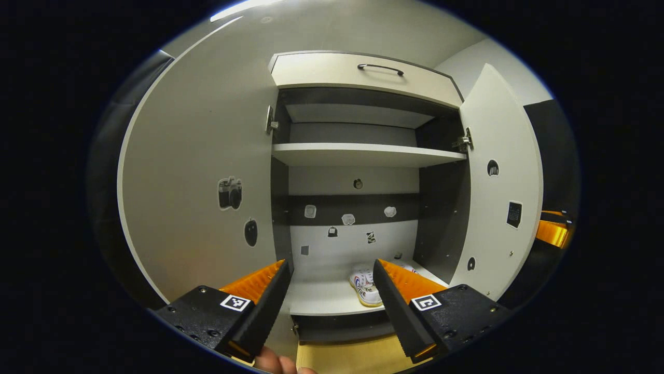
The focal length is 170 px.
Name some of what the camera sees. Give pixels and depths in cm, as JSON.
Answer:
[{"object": "white shoes", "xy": [365, 286], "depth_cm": 39.7}, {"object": "shoe cabinet", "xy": [363, 78], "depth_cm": 28.7}]

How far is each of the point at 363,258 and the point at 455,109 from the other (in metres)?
0.670

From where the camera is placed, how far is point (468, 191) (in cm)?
34.8

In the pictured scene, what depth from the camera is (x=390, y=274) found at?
0.361ft

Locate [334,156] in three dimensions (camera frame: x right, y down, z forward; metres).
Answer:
(0.006, -0.089, 0.387)

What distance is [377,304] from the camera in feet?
1.152

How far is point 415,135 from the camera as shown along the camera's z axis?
587 millimetres

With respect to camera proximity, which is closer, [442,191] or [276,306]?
[276,306]

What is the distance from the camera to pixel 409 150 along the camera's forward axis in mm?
337

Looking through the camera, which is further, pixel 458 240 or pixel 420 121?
pixel 420 121

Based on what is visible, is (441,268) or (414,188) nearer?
(441,268)

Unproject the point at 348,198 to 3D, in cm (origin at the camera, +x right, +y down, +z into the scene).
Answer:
(5.8, 3.7, 58.3)

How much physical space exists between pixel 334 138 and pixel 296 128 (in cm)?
14.6

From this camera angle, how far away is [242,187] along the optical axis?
190mm

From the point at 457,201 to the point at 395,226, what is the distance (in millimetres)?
270

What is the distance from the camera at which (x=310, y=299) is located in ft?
1.260

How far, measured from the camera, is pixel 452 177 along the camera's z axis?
1.369 feet

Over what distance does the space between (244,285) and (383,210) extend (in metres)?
0.567
